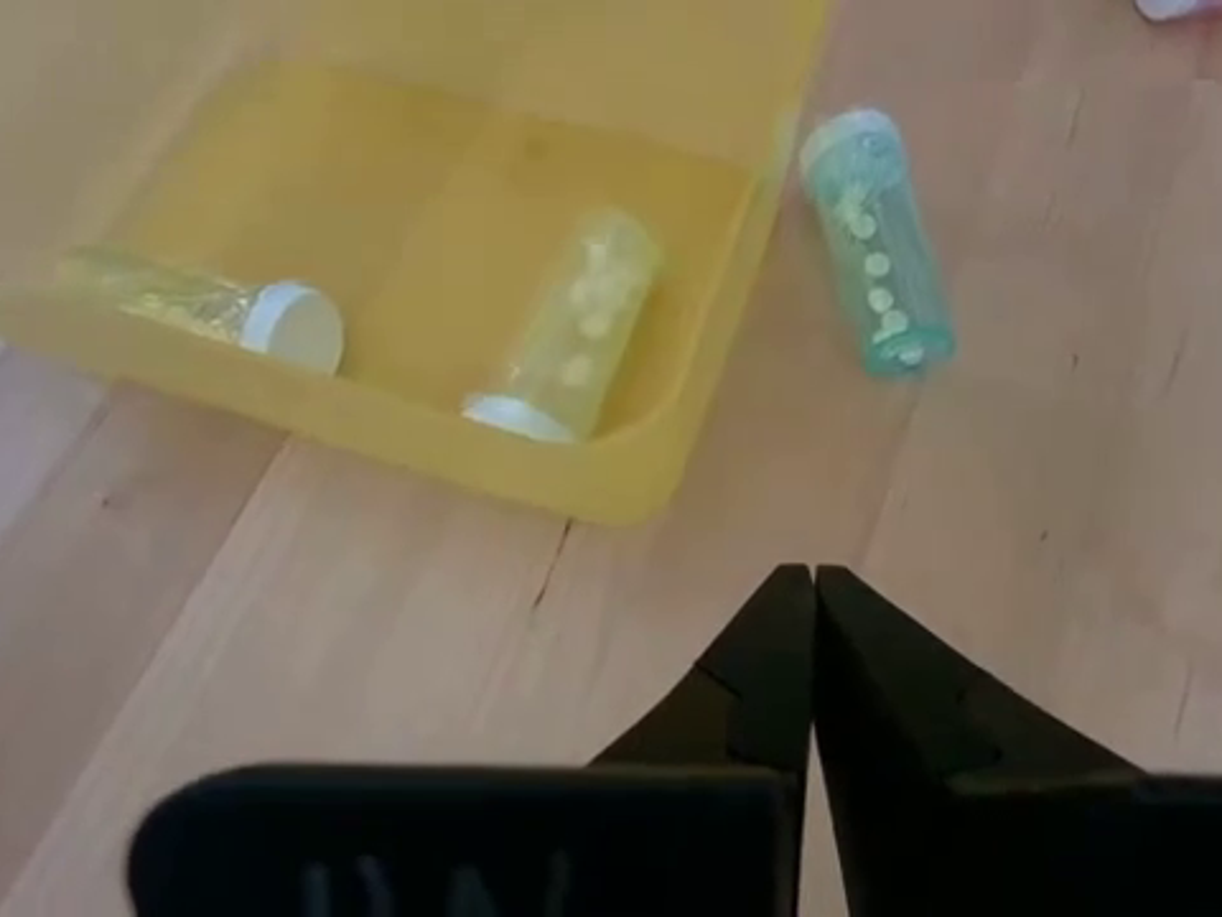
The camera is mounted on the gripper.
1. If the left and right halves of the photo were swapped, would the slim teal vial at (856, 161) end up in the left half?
yes
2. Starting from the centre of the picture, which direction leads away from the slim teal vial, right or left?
left
